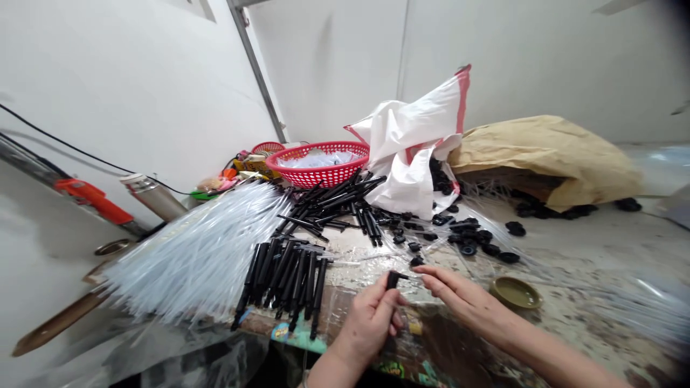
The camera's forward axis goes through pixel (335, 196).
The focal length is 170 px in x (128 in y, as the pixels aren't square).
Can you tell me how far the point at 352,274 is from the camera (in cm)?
35.0

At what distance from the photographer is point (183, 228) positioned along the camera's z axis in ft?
1.421

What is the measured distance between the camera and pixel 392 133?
0.506 meters

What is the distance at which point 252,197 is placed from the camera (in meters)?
0.549

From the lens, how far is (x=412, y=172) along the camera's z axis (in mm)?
413

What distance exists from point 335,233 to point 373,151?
37.0 cm

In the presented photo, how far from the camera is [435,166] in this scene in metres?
0.603

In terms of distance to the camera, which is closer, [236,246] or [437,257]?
[437,257]

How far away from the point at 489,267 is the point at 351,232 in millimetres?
294

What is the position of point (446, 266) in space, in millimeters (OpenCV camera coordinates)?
(228, 190, 351)

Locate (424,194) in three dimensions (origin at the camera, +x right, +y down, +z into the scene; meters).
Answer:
(0.204, -0.004, 0.390)

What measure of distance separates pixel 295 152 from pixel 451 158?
0.652m

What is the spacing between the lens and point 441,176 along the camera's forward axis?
56.3 cm

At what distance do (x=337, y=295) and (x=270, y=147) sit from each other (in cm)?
96.2

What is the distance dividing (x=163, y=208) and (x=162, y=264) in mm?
245

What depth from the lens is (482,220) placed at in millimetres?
459

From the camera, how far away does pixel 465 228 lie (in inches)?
16.46

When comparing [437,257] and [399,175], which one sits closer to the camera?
[437,257]

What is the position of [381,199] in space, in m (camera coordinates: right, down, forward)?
(0.132, 0.014, 0.484)

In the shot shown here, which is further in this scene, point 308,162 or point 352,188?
point 308,162

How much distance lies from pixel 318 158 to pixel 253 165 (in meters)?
0.319

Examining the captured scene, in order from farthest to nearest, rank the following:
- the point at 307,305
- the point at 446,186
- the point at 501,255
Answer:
the point at 446,186 > the point at 501,255 > the point at 307,305

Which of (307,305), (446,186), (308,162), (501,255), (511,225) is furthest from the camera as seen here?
(308,162)
